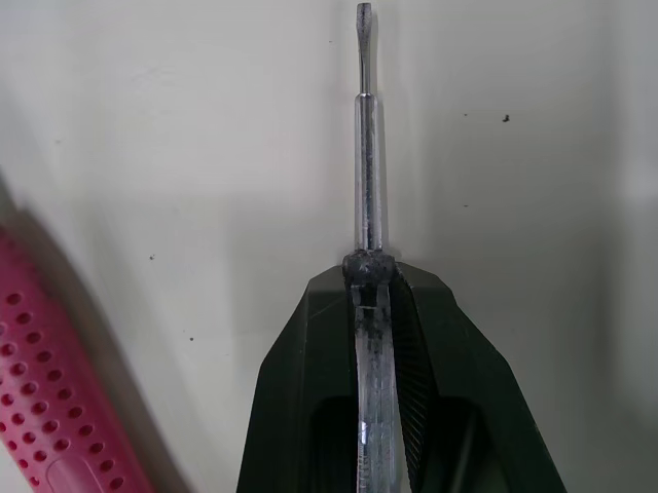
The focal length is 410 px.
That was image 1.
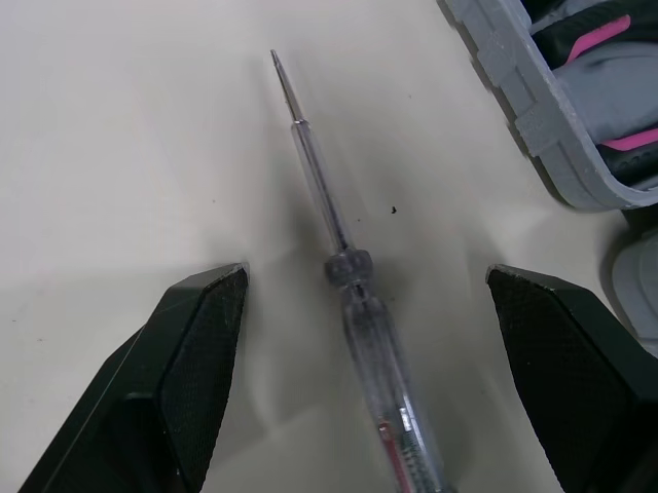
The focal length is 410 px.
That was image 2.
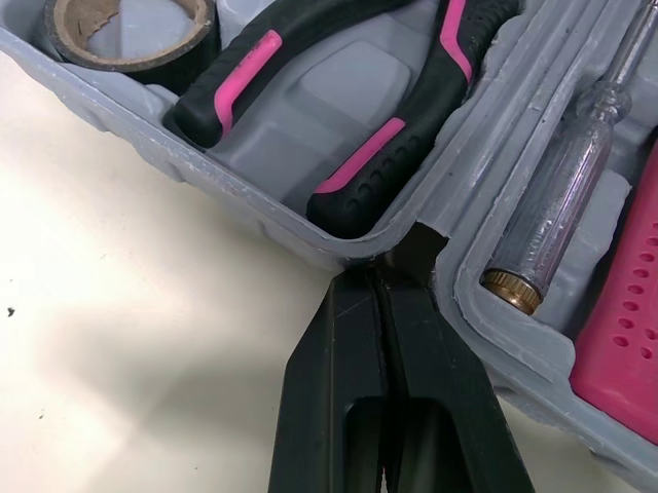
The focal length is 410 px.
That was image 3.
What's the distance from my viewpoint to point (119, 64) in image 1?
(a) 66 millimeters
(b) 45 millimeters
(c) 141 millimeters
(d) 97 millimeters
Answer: (d) 97 millimeters
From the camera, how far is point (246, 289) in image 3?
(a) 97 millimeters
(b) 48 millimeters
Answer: (a) 97 millimeters
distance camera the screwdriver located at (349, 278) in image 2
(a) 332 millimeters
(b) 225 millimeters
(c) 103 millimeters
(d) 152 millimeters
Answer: (c) 103 millimeters
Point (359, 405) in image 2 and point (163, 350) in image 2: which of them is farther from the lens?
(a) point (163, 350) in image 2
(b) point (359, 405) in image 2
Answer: (b) point (359, 405) in image 2
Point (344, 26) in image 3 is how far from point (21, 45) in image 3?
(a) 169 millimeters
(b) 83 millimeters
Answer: (b) 83 millimeters
